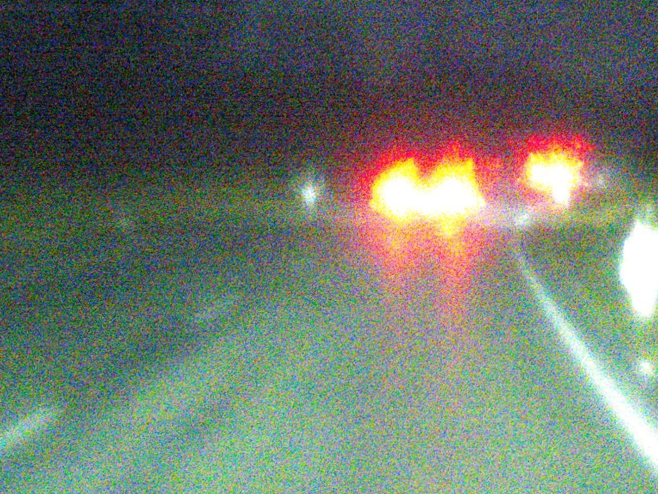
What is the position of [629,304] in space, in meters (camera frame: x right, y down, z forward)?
(3.23, 0.61, 22.08)

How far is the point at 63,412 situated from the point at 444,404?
2515 millimetres

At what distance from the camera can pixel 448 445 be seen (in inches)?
454

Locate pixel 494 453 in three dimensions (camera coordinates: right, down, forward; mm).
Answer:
(908, 1124, 11324)

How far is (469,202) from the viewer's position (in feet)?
154

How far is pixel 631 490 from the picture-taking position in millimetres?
10147

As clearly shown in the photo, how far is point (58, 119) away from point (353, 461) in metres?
46.7

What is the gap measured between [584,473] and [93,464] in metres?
2.52

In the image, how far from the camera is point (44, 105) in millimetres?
56716

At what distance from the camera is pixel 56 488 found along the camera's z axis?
10043 mm

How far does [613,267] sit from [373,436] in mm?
10211

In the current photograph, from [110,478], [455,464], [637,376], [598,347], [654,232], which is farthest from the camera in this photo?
[654,232]

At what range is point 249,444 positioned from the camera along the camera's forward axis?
38.3ft

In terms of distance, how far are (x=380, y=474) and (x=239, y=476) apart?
2.38 feet

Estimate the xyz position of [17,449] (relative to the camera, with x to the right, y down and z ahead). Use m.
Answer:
(-1.72, 1.11, 11.52)

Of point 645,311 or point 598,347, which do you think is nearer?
point 598,347

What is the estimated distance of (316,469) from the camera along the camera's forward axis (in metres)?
10.7

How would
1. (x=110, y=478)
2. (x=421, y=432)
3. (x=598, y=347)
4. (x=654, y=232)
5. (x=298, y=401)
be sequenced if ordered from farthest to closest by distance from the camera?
(x=654, y=232)
(x=598, y=347)
(x=298, y=401)
(x=421, y=432)
(x=110, y=478)

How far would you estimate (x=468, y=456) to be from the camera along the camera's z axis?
449 inches

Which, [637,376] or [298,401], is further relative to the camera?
[637,376]

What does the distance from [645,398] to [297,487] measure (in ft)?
15.2

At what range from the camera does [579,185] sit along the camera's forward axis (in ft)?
249

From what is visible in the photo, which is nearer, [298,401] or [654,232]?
[298,401]
